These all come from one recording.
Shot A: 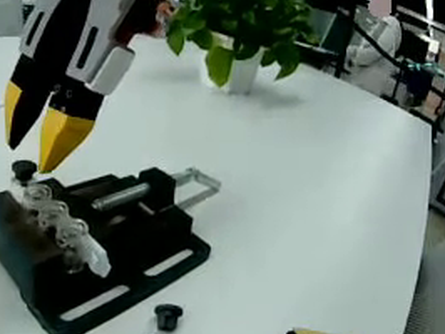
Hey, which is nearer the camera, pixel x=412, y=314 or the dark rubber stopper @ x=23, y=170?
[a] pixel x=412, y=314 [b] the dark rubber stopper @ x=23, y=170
[b] the dark rubber stopper @ x=23, y=170
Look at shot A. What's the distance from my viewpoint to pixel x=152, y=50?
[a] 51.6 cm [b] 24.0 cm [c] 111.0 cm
[c] 111.0 cm
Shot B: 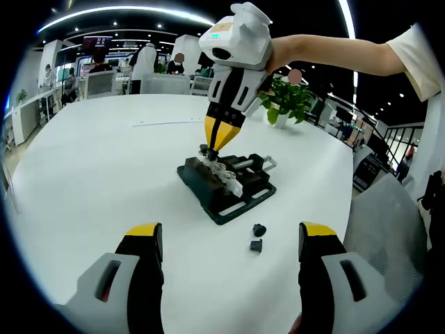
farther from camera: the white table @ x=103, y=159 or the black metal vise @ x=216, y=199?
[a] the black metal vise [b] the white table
[b] the white table
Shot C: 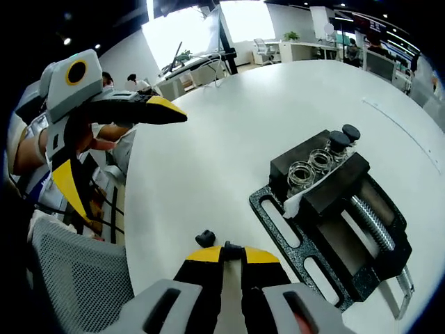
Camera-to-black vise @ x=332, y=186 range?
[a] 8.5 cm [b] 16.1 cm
[a] 8.5 cm
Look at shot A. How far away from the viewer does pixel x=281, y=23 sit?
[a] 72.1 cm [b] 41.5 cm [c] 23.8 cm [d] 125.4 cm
[a] 72.1 cm
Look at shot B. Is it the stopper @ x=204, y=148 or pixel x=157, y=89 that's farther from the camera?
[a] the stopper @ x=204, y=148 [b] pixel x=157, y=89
[b] pixel x=157, y=89
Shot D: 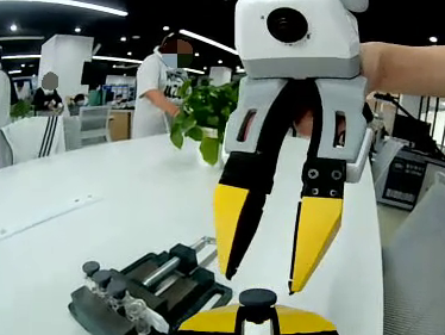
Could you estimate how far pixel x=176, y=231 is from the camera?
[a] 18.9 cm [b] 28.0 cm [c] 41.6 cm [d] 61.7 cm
[c] 41.6 cm
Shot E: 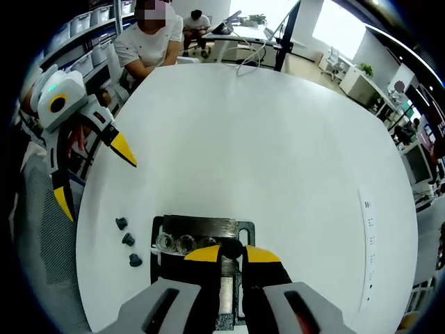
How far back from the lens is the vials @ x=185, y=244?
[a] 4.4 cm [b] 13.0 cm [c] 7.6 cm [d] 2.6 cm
[b] 13.0 cm
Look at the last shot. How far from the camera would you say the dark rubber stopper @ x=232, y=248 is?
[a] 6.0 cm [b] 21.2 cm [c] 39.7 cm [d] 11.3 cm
[d] 11.3 cm
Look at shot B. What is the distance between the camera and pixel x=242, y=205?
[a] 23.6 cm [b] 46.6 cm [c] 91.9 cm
[a] 23.6 cm
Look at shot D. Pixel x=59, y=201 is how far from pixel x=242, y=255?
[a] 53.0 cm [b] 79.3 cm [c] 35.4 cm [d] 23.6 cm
[a] 53.0 cm
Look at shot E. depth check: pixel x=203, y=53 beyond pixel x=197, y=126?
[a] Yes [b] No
[a] Yes
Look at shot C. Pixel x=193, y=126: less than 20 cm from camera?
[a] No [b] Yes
[a] No
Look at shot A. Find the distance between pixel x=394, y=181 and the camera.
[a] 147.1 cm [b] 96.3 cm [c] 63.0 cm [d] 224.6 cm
[c] 63.0 cm
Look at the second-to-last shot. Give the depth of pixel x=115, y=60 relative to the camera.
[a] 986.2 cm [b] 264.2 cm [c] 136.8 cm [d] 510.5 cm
[d] 510.5 cm
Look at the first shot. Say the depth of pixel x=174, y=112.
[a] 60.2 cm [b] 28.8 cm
[a] 60.2 cm
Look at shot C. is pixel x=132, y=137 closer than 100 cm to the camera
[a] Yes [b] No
[a] Yes
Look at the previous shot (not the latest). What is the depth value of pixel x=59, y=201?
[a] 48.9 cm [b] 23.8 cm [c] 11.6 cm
[a] 48.9 cm
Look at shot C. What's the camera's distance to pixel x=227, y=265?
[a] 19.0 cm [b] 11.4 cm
[b] 11.4 cm
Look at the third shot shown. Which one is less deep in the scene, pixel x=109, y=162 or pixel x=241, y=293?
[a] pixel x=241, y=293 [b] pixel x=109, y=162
[a] pixel x=241, y=293
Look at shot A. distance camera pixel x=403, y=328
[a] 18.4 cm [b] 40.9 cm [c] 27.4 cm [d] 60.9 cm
[c] 27.4 cm
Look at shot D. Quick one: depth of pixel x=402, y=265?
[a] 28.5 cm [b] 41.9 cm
[a] 28.5 cm
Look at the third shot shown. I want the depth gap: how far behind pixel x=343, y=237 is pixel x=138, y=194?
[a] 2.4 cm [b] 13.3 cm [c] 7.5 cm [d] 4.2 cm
[b] 13.3 cm
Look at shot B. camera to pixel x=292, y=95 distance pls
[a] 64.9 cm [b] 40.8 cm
[a] 64.9 cm
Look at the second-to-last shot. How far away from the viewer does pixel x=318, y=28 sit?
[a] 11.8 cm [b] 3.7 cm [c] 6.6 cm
[a] 11.8 cm
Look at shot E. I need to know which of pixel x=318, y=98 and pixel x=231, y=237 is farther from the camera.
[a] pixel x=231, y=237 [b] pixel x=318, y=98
[b] pixel x=318, y=98
